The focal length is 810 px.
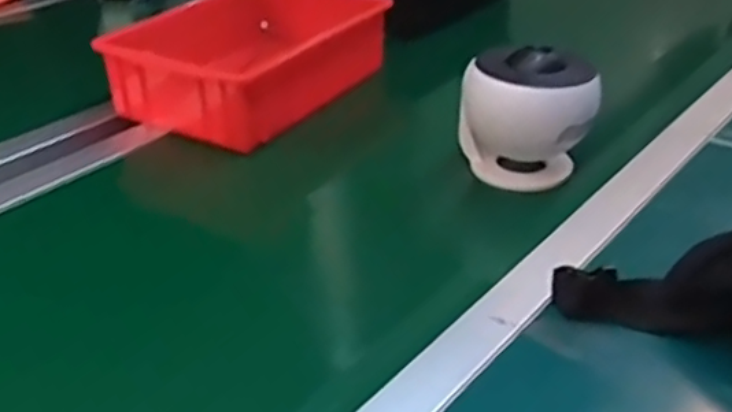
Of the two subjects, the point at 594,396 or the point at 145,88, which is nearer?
the point at 594,396

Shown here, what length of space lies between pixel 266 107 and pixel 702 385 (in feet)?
1.508

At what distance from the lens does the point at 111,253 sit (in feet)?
2.961

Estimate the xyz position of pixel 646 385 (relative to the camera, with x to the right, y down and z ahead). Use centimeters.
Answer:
(18.1, 11.6, 52.6)

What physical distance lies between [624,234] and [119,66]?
0.528 m

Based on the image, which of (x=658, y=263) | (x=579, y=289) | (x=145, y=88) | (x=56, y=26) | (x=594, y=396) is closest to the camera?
(x=594, y=396)

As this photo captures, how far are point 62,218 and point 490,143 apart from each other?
48.3 centimetres

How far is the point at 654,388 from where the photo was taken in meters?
0.526

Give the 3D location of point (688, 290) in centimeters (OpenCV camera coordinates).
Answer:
(22.3, 5.9, 56.6)

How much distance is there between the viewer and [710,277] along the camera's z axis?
1.846ft

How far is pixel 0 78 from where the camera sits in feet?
4.492

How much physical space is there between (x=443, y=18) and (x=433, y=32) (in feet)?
0.072

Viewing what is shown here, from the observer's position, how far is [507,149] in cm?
74.9

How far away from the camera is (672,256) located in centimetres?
72.8

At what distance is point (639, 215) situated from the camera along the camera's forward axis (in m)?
0.764

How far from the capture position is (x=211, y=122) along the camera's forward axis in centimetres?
80.3

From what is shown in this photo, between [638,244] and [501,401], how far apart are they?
0.314 metres

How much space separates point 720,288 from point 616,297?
0.067m

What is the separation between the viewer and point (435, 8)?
104.6cm

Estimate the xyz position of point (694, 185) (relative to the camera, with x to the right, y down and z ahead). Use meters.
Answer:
(0.309, -0.019, 0.779)

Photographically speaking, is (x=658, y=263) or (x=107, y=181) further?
(x=107, y=181)

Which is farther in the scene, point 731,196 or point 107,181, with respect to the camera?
point 107,181

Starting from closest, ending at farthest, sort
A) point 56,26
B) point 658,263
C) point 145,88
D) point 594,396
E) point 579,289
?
point 594,396 < point 579,289 < point 658,263 < point 145,88 < point 56,26
